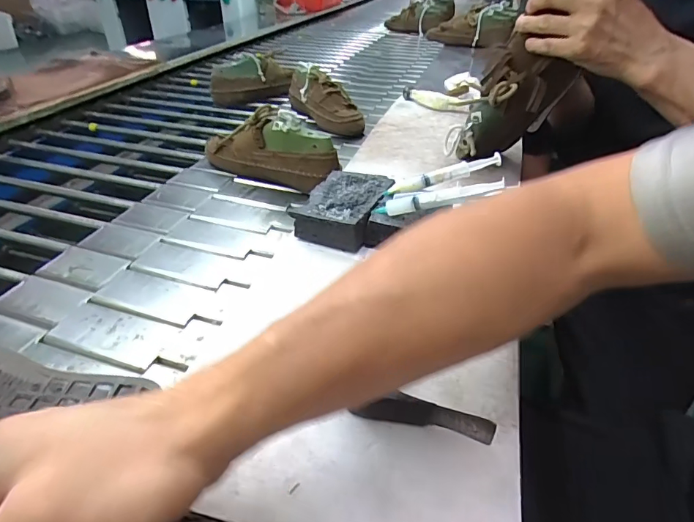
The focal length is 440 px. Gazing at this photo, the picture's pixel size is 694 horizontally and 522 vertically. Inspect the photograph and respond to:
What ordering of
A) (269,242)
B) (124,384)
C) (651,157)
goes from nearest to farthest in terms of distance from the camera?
(651,157), (124,384), (269,242)

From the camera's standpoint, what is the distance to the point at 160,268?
1.791ft

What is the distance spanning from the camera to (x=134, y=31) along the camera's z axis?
229.3cm

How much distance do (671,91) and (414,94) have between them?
515 mm

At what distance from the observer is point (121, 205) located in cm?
68.7

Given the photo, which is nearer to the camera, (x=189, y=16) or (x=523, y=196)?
(x=523, y=196)

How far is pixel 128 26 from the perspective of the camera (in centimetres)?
230.3

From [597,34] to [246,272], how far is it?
0.463 m

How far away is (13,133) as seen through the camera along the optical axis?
0.900 m

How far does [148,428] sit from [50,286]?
0.424 m

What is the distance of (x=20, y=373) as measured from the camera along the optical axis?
15.88 inches

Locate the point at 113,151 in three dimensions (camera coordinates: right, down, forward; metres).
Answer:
(-0.450, -0.211, 0.856)

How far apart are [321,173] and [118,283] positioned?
0.318 metres

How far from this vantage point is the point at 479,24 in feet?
4.724

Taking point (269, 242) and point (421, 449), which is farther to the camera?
point (269, 242)

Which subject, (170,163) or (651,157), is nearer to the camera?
(651,157)

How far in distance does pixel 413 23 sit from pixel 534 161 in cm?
149.4

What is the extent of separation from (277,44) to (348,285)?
6.449 feet

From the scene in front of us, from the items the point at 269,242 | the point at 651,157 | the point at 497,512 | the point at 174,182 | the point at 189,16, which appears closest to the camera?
the point at 651,157

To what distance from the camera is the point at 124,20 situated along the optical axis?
7.584 feet

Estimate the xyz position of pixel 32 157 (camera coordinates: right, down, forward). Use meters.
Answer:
(-0.573, -0.189, 0.809)

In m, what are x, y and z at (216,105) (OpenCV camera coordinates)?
(-0.321, -0.382, 1.090)

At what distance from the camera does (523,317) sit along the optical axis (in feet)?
0.887
